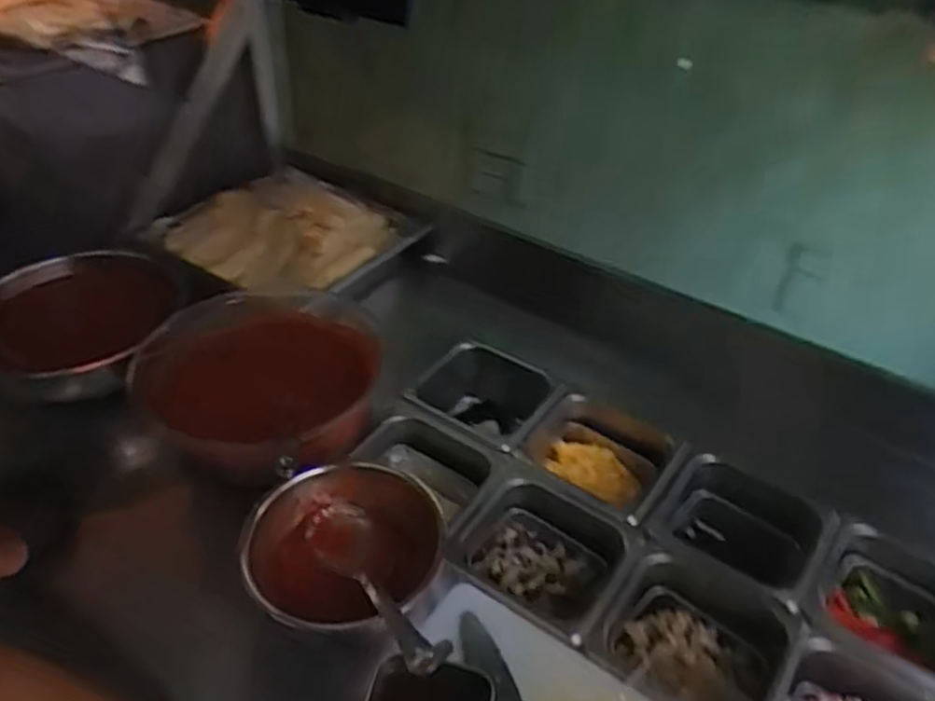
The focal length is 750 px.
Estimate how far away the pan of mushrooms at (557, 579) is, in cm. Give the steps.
Edge pixels: (478, 516), (602, 595)
True size ≈ 16.5 cm
Apparent size = √((602 - 478)² + (595 - 516)²) = 147 px
Distance from the camera = focal length × true size / apparent size = 750 × 16.5 / 147 = 84.2 cm
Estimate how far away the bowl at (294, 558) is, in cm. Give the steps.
Edge pixels: (244, 549), (440, 549)
True size ≈ 19.6 cm
Apparent size = 440 - 244 = 196 px
Distance from the camera = focal length × true size / apparent size = 750 × 19.6 / 196 = 75.0 cm
